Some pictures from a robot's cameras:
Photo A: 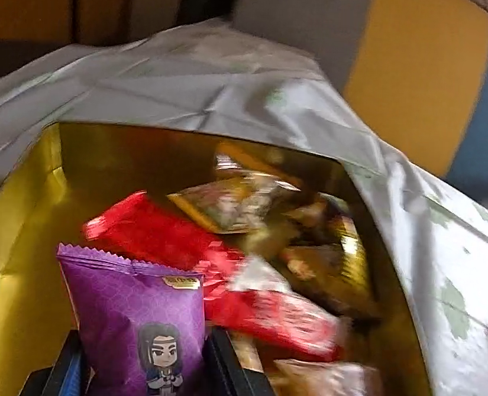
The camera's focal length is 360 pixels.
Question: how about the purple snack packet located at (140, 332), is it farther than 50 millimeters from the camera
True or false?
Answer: True.

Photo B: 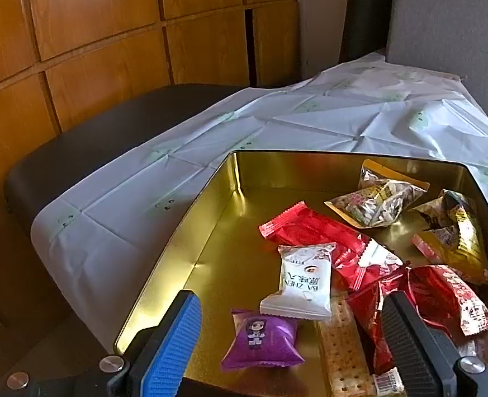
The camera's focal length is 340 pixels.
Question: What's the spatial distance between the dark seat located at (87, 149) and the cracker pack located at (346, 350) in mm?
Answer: 581 millimeters.

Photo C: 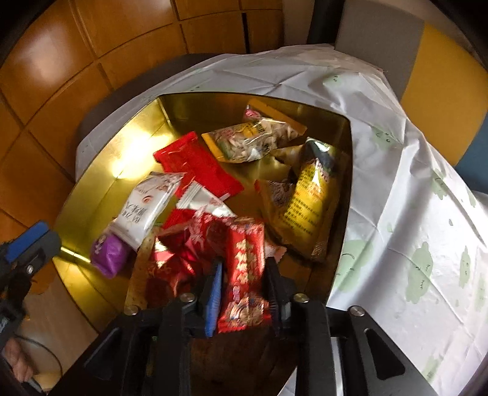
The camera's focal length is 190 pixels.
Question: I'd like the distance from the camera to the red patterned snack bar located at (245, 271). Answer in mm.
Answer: 106 millimeters.

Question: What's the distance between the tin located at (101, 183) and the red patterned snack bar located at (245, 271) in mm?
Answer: 226 millimeters.

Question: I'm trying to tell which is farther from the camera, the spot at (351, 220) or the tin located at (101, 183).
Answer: The tin located at (101, 183).

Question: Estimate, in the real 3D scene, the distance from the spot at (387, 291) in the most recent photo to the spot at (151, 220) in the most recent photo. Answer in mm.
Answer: 223 millimeters.

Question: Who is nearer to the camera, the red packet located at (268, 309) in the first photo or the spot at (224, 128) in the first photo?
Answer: The red packet located at (268, 309) in the first photo.

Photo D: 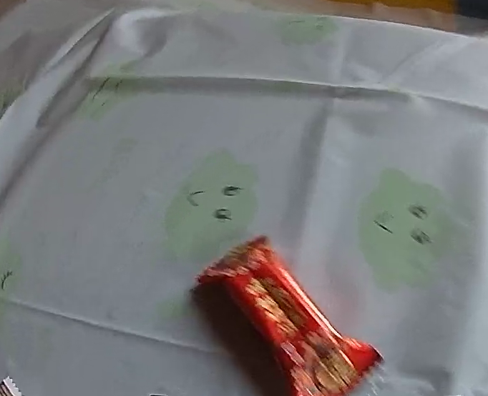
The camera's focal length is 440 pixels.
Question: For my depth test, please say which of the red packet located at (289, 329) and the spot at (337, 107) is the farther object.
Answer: The spot at (337, 107).

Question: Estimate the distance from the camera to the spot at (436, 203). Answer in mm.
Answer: 196 millimeters.

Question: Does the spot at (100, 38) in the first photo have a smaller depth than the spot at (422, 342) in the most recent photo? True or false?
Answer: False.

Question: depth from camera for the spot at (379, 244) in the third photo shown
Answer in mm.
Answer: 145 millimeters.

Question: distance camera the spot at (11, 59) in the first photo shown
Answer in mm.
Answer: 515 millimeters.

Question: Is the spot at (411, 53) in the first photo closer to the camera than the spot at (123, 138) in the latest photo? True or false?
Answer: False.

